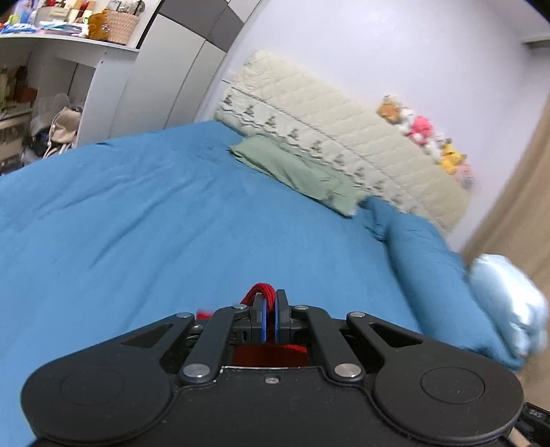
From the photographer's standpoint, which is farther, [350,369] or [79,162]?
[79,162]

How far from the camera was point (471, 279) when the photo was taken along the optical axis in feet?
2.398

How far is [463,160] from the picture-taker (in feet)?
4.562

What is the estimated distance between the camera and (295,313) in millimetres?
109

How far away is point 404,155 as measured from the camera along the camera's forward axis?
4.548 ft

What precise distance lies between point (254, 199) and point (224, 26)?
1.103 m

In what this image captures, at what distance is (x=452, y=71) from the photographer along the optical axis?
45.68 inches

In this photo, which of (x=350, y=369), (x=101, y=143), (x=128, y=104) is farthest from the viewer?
(x=128, y=104)

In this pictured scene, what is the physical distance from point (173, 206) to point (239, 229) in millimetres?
179

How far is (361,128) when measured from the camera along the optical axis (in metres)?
1.361

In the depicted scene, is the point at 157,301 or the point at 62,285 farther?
the point at 157,301

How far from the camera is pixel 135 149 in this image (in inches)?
25.43

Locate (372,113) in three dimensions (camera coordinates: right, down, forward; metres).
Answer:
(0.591, -0.760, 1.330)

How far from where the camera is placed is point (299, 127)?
1.394 meters

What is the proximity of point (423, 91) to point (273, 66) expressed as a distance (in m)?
1.008

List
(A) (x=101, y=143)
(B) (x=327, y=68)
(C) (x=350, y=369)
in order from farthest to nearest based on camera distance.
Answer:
(B) (x=327, y=68)
(A) (x=101, y=143)
(C) (x=350, y=369)

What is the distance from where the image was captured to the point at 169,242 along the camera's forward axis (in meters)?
0.476

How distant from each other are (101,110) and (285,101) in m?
1.032

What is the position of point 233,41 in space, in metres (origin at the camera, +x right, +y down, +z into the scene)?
(-0.269, -1.278, 1.262)

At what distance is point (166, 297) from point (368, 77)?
1.656 m

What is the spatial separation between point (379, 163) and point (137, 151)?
51.94 inches

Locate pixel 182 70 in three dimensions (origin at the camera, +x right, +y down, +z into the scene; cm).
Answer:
(-46.7, -84.8, 100.8)

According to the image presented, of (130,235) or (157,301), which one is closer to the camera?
(157,301)
